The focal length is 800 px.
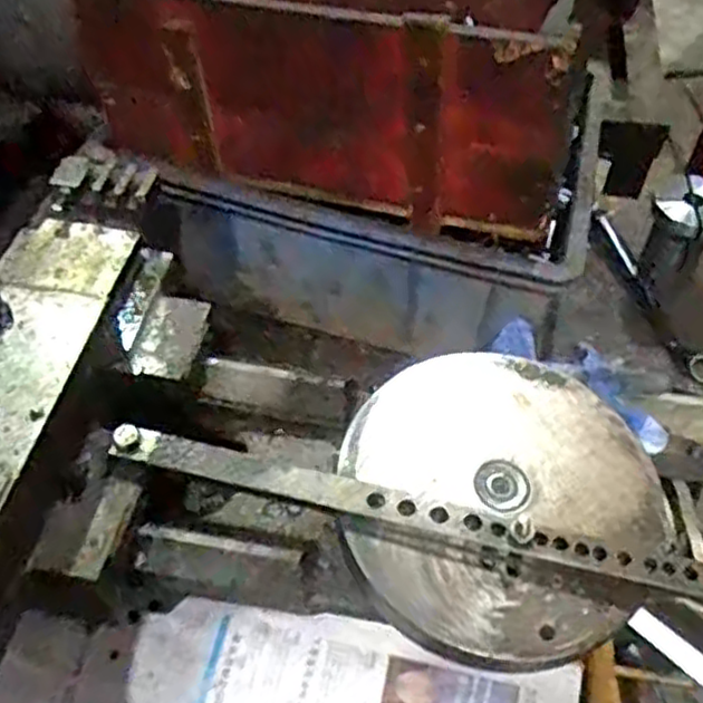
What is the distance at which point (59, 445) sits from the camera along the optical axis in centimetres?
46.2

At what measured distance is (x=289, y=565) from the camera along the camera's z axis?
45.9 centimetres

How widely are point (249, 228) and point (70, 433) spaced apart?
245 mm

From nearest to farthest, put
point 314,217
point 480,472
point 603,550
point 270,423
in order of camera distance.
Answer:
point 603,550, point 480,472, point 270,423, point 314,217

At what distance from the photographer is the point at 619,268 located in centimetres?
79.5

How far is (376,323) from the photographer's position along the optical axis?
2.244 feet

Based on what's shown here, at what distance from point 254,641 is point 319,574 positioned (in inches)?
3.34

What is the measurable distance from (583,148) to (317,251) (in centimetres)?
26.2

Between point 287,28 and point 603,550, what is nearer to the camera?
point 603,550

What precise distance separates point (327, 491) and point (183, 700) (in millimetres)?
170

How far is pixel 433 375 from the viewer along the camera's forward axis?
1.701 ft

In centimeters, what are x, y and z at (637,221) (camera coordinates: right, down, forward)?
(31.2, -14.2, 85.5)

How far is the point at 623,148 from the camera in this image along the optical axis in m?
1.015

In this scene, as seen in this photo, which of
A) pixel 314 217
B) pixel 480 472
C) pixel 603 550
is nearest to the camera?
pixel 603 550

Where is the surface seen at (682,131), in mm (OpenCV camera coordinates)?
(398, -265, 933)

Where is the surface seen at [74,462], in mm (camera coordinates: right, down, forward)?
(-156, 62, 466)

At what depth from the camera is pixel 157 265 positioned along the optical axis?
0.569m

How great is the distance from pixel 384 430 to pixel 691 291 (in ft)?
1.389

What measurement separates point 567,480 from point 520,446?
34 millimetres

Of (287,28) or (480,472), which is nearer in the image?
(480,472)

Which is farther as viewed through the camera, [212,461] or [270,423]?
[270,423]

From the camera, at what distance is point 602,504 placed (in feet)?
1.544

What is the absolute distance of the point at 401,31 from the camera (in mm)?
484
